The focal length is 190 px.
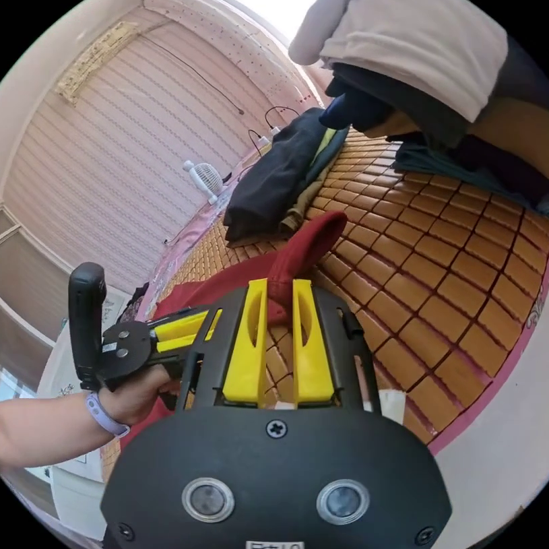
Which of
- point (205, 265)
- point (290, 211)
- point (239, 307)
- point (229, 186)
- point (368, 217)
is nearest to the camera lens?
point (239, 307)

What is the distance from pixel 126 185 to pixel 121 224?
1.217 ft

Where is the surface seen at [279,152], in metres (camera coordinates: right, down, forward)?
(0.009, -0.250, 0.345)

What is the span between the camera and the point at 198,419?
44mm

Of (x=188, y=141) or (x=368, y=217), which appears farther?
(x=188, y=141)

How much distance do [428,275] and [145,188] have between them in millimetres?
1942

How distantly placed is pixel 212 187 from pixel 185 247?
0.39 m

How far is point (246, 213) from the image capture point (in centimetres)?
27.9

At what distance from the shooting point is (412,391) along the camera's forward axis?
0.09 metres

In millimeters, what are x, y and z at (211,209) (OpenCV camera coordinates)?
(-352, -359, 991)

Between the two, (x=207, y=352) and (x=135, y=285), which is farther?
(x=135, y=285)

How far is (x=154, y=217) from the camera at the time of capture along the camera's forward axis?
5.012 ft

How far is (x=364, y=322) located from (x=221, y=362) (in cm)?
12.0

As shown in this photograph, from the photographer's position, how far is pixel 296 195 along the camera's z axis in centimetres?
28.0

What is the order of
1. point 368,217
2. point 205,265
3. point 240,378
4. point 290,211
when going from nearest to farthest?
1. point 240,378
2. point 368,217
3. point 290,211
4. point 205,265

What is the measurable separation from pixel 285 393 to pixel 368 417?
0.13m

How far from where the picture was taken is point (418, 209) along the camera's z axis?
0.15 meters

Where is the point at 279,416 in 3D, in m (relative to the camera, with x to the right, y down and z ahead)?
(0.001, 0.041, 0.046)

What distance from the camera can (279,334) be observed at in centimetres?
19.9

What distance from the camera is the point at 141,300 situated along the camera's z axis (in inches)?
47.37

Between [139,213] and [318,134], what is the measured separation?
5.865 feet

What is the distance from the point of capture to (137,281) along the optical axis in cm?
171.0
